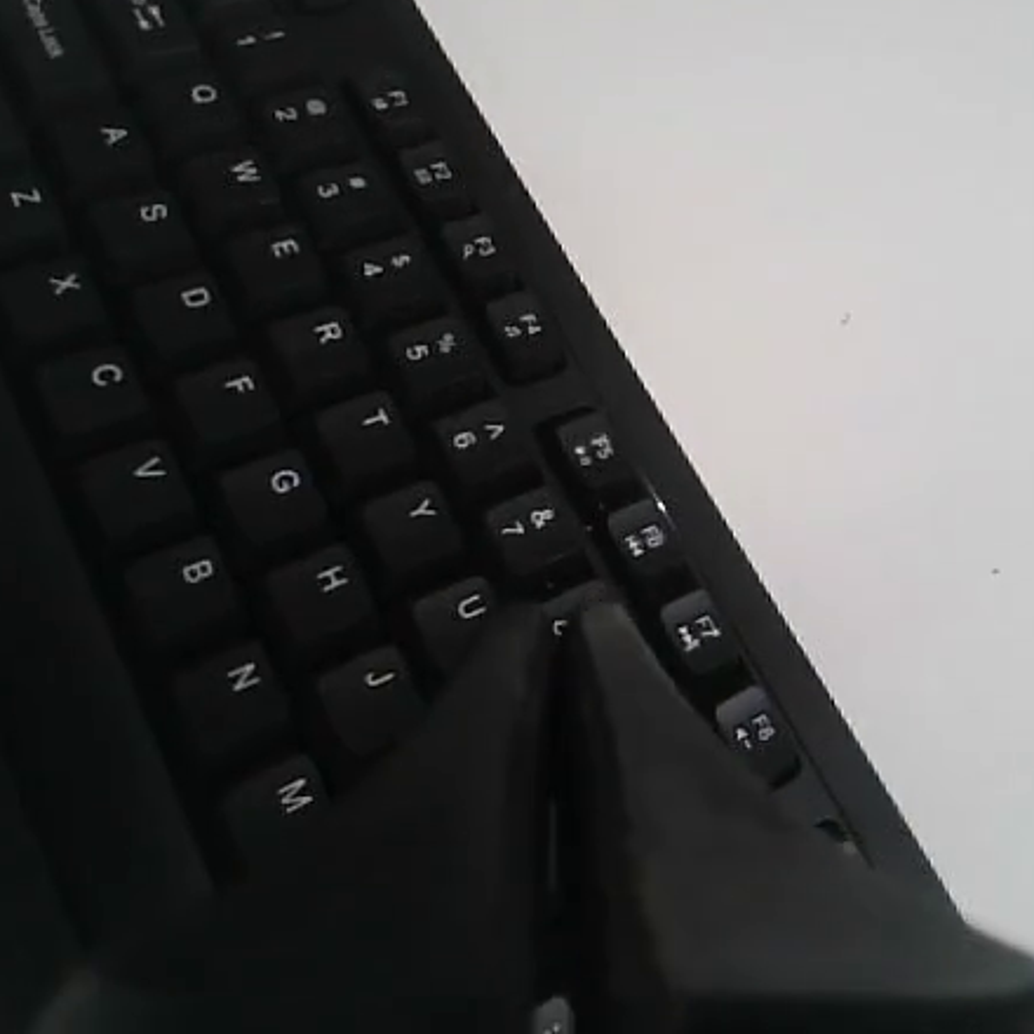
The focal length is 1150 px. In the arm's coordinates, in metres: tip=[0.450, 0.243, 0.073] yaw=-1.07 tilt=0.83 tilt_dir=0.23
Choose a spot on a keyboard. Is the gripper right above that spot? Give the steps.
Keyboard: at (210, 381)
Going straight down, the gripper lands at: (386, 832)
Error right in the picture ≈ -0.039 m
Error up in the picture ≈ 0.068 m
Picture right, in the arm's axes = (cos(yaw), sin(yaw)) = (cos(-1.07), sin(-1.07)) = (0.480, -0.877)
Picture up, in the arm's axes = (-sin(yaw), cos(yaw)) = (0.877, 0.480)
Move = error right × picture right + error up × picture up = -0.039 × (0.480, -0.877) + 0.068 × (0.877, 0.480) = (0.041, 0.067) m
Target = tip + move = (0.450, 0.243) + (0.041, 0.067) = (0.491, 0.310) m
Distance to move = √(0.041² + 0.067²) = 0.079 m
Lined up (within 0.02 m)? 0.079 ≥ 0.02, so no
